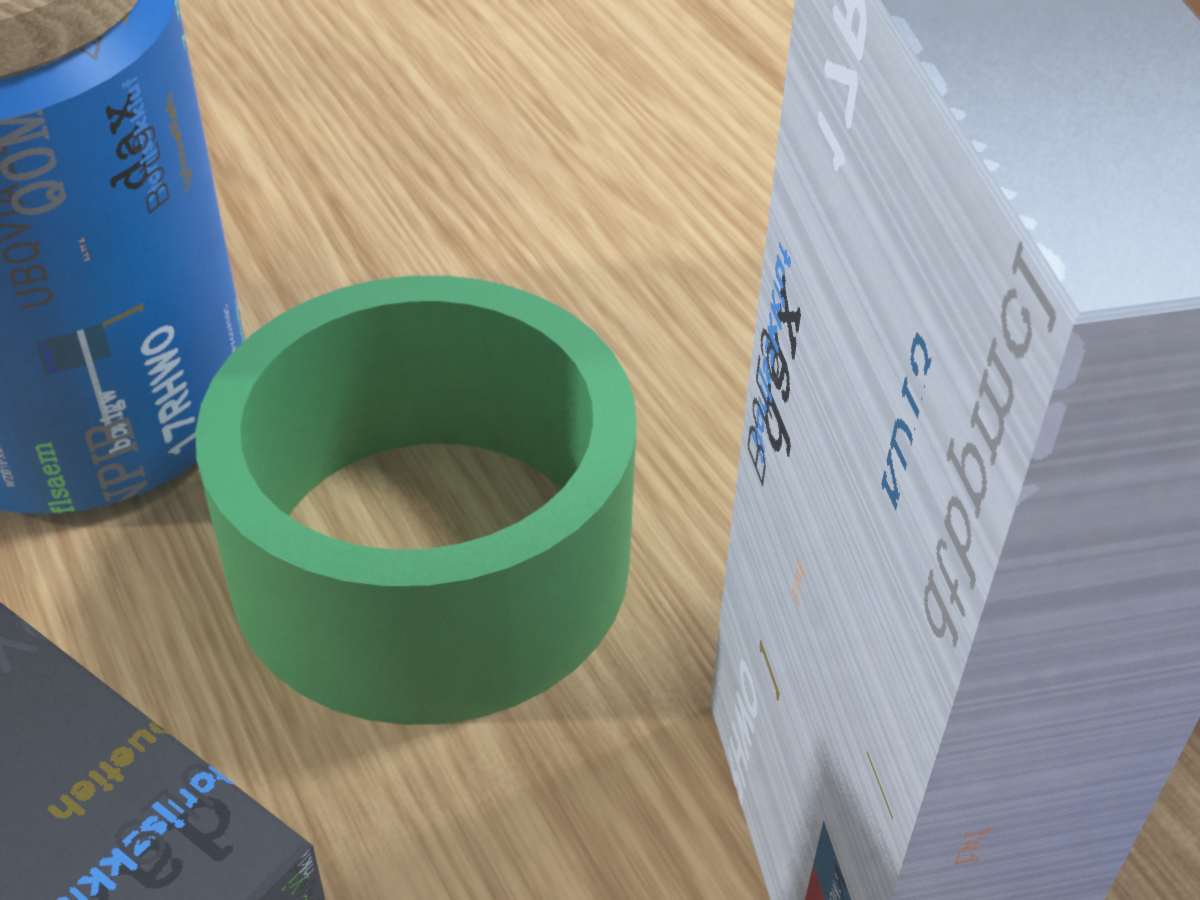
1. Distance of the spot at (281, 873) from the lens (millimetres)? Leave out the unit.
177
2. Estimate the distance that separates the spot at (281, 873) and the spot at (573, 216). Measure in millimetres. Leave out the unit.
310
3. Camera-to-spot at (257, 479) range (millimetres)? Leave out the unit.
351
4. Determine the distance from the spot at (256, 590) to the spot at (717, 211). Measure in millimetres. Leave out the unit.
205
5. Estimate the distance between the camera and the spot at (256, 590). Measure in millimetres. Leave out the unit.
324
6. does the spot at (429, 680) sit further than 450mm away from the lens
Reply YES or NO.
NO.
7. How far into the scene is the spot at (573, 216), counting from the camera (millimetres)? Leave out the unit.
463
